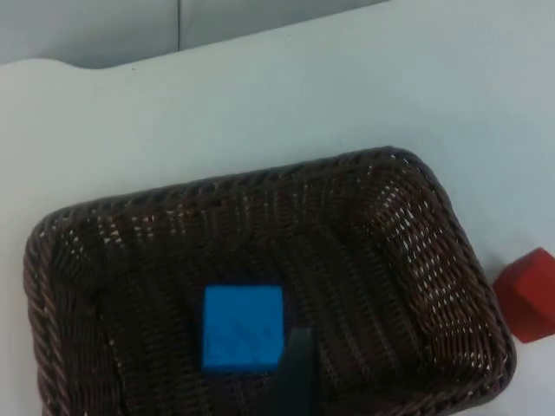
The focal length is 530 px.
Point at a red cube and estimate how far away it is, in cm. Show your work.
Pixel: (525, 285)
Endpoints: (524, 256), (524, 341)
Size in pixels = 341 - 256 = 85 px
True size: about 6.9 cm
Depth = focal length * true size / size in pixels = 530 * 6.9 / 85 = 43.0 cm
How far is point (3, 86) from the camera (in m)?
0.446
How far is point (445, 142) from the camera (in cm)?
50.9
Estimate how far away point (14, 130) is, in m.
0.432
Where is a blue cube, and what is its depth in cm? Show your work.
Pixel: (244, 315)
Endpoints: (202, 328), (283, 329)
Size in pixels = sqrt((283 - 202)^2 + (329 - 328)^2) = 81 px
True size: about 5.0 cm
Depth = focal length * true size / size in pixels = 530 * 5.0 / 81 = 32.7 cm
